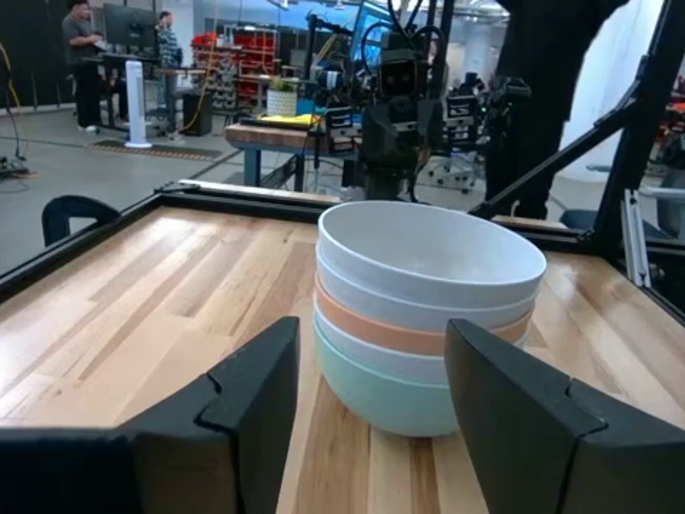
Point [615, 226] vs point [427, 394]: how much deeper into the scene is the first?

44.1 centimetres

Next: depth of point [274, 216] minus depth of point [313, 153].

-97.9 centimetres

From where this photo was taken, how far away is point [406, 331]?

26.0 centimetres

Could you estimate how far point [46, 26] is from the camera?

449.1 centimetres

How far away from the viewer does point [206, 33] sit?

488.9 centimetres

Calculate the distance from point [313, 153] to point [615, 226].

121.5 centimetres

